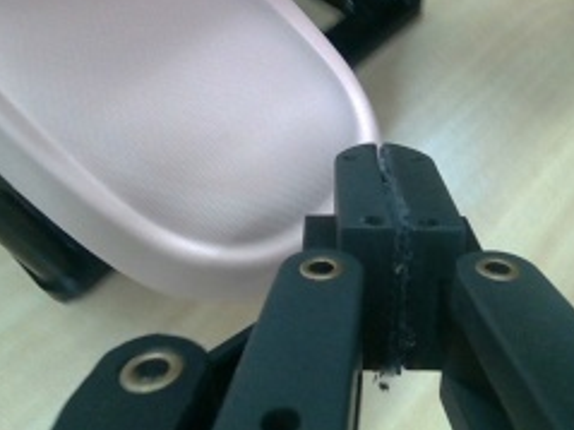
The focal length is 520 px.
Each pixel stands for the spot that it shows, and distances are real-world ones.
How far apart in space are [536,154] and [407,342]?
212mm

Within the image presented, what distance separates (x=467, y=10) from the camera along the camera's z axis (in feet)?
1.057

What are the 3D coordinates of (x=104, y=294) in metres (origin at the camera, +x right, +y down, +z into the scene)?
(-0.081, 0.035, 0.245)

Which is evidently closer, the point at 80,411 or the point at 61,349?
the point at 80,411

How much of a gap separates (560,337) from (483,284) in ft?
0.045

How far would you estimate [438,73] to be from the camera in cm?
29.6

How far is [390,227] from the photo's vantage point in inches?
3.33

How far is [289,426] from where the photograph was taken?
54 mm

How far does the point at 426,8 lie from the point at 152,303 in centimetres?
24.4

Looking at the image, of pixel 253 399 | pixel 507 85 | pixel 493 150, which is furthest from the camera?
pixel 507 85

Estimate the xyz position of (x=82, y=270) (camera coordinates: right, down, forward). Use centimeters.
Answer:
(-8.8, 2.4, 23.9)

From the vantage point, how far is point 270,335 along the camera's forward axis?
0.064 m

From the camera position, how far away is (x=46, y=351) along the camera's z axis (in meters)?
0.235

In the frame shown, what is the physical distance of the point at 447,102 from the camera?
0.285m

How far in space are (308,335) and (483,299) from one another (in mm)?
24

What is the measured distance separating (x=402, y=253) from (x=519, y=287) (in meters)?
0.021

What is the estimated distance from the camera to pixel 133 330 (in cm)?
23.6

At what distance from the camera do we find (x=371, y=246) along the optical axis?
8.5 centimetres

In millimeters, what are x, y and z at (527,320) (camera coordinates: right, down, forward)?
(30, 13, 63)

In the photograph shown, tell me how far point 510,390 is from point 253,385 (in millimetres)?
29

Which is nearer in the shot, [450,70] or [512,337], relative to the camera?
[512,337]

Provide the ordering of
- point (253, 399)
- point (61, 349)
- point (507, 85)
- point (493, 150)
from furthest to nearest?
point (507, 85), point (493, 150), point (61, 349), point (253, 399)

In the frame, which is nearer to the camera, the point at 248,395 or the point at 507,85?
the point at 248,395
